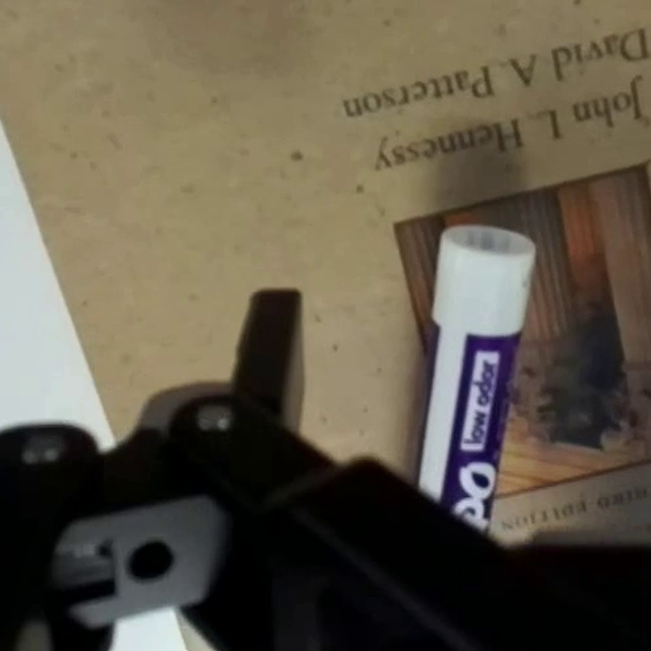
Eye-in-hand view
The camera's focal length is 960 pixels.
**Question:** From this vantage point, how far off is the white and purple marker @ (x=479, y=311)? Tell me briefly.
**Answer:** From the viewpoint of this photo, the white and purple marker @ (x=479, y=311) is 18.2 cm away.

